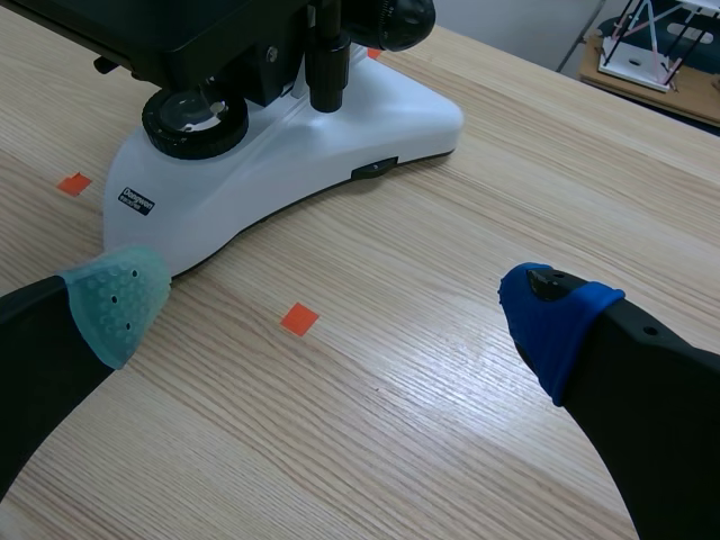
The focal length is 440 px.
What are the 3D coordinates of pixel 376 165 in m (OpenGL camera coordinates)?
(0.007, 0.082, -0.357)

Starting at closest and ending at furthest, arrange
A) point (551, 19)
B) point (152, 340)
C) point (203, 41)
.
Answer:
point (203, 41), point (152, 340), point (551, 19)

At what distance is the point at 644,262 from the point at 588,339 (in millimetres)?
328

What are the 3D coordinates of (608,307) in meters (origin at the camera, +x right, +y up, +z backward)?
(0.047, -0.008, -0.085)

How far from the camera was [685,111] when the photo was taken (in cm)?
96.4

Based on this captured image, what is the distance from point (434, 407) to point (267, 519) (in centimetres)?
11.8

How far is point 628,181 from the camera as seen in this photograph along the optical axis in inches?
16.03

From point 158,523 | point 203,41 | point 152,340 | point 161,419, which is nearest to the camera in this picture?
point 203,41

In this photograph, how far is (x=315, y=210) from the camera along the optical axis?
354mm

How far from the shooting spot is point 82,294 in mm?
91

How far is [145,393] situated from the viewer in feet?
0.883

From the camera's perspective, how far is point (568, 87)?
0.475 m

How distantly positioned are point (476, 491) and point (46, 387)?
0.242 m

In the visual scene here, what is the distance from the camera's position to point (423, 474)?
10.27 inches

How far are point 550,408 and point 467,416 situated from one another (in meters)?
0.057

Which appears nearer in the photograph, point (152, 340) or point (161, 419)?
point (161, 419)

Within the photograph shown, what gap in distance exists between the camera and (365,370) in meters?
0.290

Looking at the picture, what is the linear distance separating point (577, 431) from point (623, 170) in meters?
0.261

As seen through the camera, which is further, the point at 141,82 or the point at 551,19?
the point at 551,19

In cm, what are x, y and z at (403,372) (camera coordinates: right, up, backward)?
(2.4, -7.0, -29.2)

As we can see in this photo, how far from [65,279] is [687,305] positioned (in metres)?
0.404

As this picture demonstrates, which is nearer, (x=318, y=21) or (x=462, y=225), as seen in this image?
(x=318, y=21)

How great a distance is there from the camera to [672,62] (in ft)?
3.369
